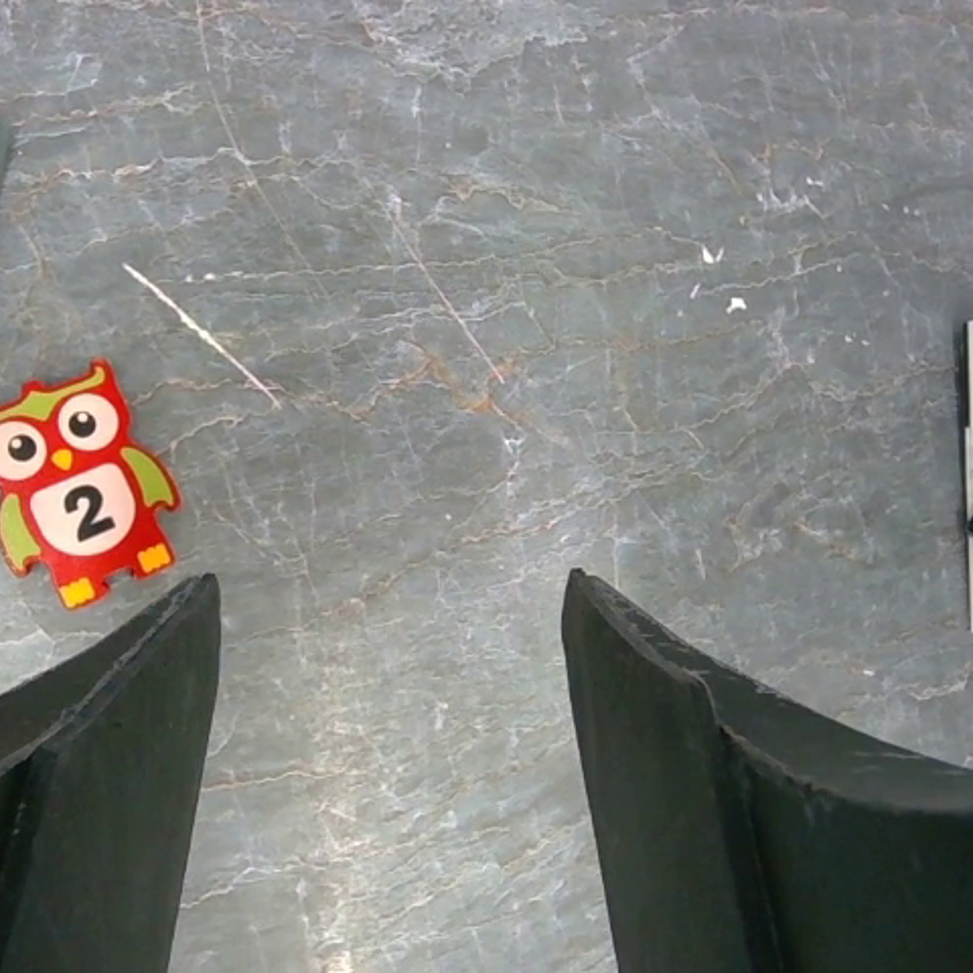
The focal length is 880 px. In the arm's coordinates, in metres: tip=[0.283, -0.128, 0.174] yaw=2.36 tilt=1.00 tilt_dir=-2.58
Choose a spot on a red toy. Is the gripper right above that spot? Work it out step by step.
Red toy: at (84, 485)
Spot straight below the gripper: (233, 583)
Gap right in the image ≈ -0.049 m
Gap up in the image ≈ 0.031 m
Image right, in the arm's axes = (cos(yaw), sin(yaw)) = (cos(2.36), sin(2.36)) = (-0.710, 0.704)
Image up, in the arm's axes = (-sin(yaw), cos(yaw)) = (-0.704, -0.710)
Move = gap right · image right + gap up · image up = -0.049 · (-0.710, 0.704) + 0.031 · (-0.704, -0.710) = (0.013, -0.057) m
New position = tip + move = (0.283, -0.128) + (0.013, -0.057) = (0.296, -0.185) m
Length of the move = √(0.013² + (-0.057)²) = 0.058 m
Lined up (within 0.02 m)? 0.058 ≥ 0.02, so no
